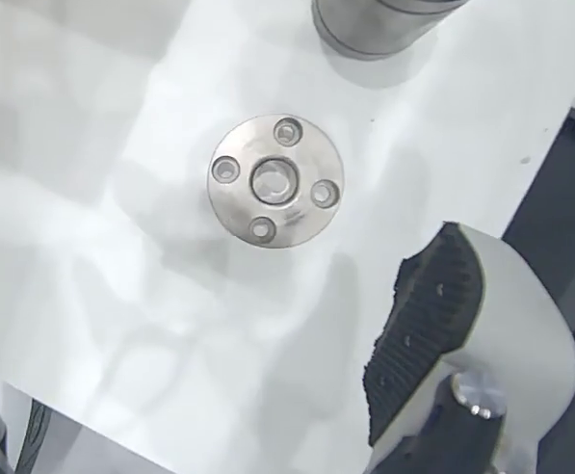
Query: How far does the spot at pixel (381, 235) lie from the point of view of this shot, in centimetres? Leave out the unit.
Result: 22.2
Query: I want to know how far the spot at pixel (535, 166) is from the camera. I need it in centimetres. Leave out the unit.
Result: 22.7
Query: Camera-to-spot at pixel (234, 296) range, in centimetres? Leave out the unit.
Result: 21.7
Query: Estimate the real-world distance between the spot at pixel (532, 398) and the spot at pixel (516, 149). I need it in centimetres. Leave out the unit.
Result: 16.3
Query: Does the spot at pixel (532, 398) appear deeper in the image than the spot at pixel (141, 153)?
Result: No
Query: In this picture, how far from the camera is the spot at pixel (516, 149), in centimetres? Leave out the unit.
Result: 22.4
